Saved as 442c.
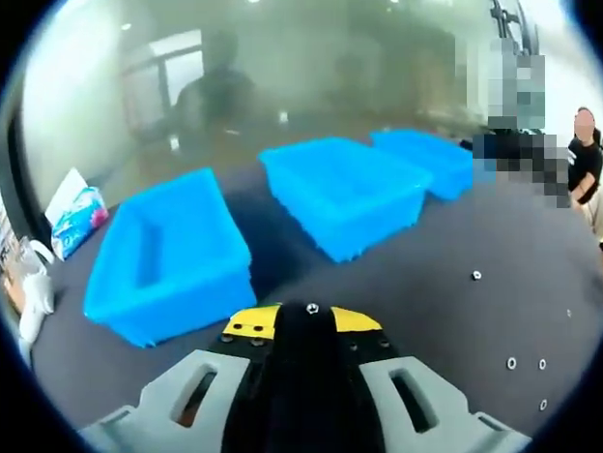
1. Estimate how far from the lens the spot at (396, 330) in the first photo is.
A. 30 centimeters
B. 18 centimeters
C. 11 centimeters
C
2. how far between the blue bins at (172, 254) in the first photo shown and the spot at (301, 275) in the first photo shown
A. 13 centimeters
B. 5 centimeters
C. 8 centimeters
A
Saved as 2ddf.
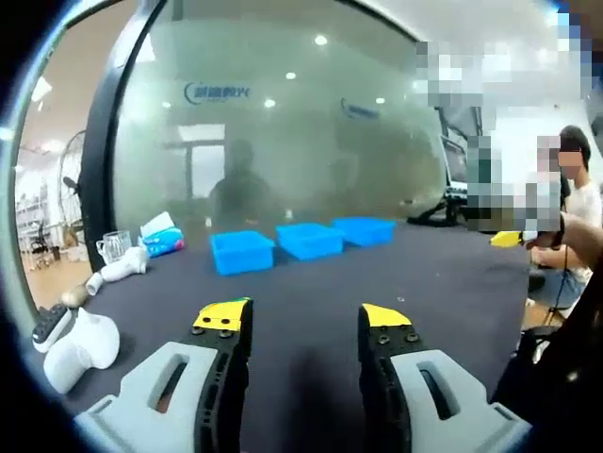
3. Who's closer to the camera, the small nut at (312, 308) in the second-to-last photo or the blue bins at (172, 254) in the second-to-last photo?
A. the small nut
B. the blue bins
A
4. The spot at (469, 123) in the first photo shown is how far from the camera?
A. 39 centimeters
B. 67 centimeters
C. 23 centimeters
B
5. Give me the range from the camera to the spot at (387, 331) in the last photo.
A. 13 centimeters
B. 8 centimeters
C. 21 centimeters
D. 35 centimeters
B
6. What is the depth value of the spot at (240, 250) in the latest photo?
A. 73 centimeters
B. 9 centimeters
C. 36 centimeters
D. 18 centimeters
C
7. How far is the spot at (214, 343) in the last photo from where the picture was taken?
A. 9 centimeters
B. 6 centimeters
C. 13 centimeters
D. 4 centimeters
B
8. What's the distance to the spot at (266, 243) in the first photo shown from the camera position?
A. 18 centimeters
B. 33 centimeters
A
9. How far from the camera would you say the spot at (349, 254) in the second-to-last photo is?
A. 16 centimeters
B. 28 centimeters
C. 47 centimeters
A
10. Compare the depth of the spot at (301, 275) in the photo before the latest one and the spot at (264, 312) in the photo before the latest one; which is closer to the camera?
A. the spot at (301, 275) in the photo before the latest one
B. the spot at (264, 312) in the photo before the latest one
B
